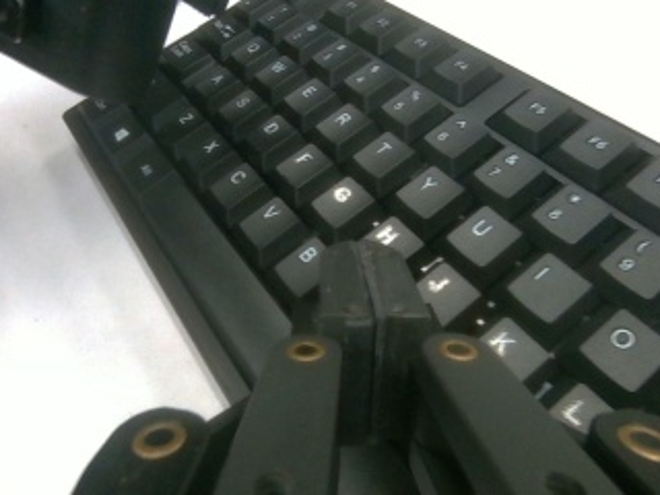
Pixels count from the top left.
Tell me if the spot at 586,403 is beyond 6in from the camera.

No.

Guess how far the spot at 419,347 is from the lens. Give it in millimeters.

About 71mm.

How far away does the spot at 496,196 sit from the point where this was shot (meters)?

About 0.117m.

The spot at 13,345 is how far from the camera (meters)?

About 0.140m.

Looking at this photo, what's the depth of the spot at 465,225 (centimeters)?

About 11.3cm.

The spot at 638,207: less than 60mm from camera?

No.

